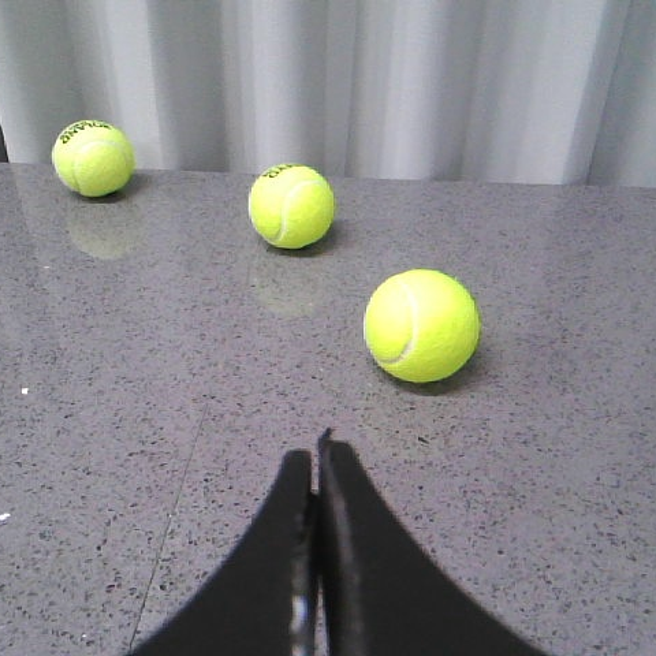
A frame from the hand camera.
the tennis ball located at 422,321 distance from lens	369 millimetres
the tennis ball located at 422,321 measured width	66 millimetres
